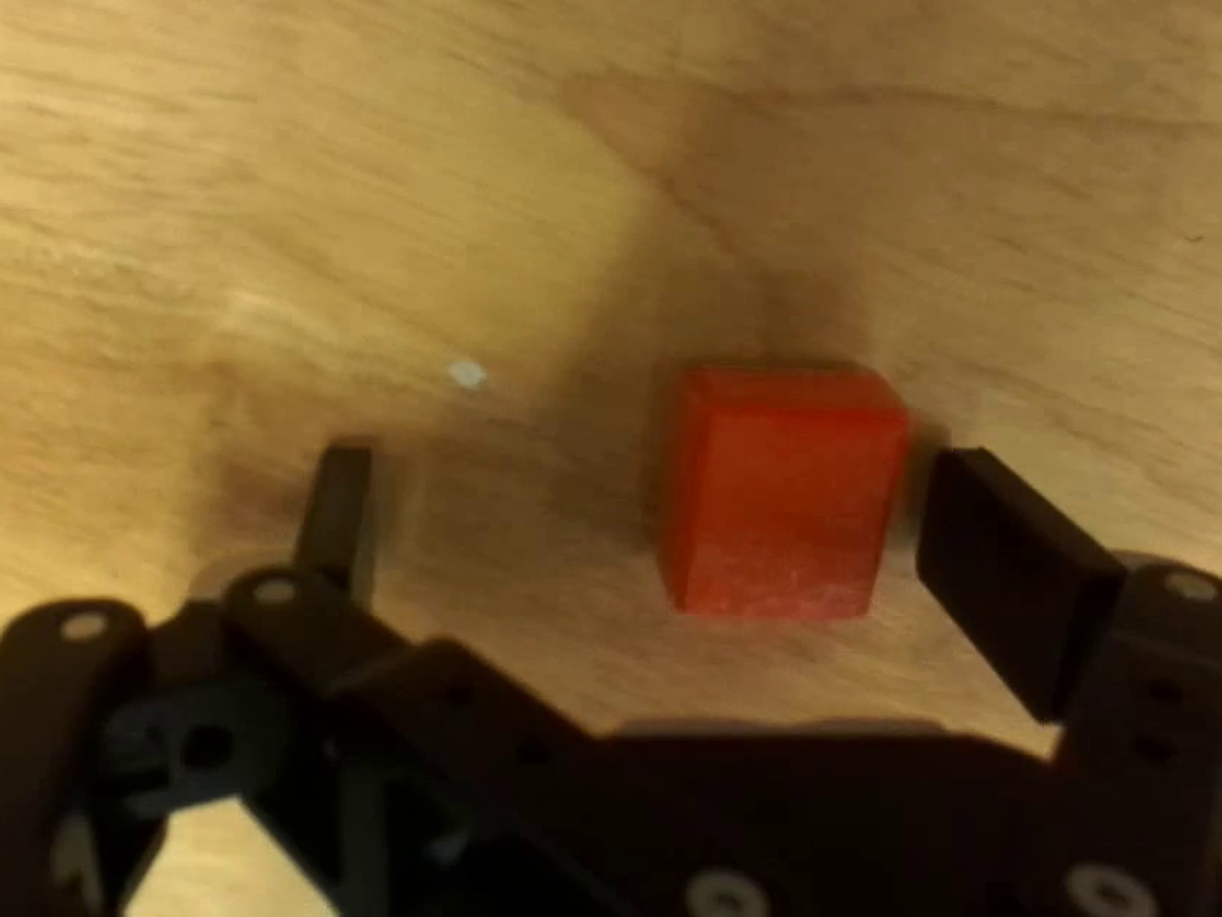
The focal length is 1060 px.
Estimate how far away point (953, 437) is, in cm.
15.7
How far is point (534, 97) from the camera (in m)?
0.14
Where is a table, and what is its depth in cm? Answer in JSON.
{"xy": [19, 96], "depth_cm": 13.9}
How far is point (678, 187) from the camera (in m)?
0.14
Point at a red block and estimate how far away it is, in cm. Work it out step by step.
Position in the image: (787, 502)
Edges: (784, 618), (787, 366)
Size in pixels = sqrt((787 - 784)**2 + (618 - 366)**2) = 252 px
Real size ~ 3.5 cm
Depth = focal length * real size / size in pixels = 1060 * 3.5 / 252 = 14.7 cm
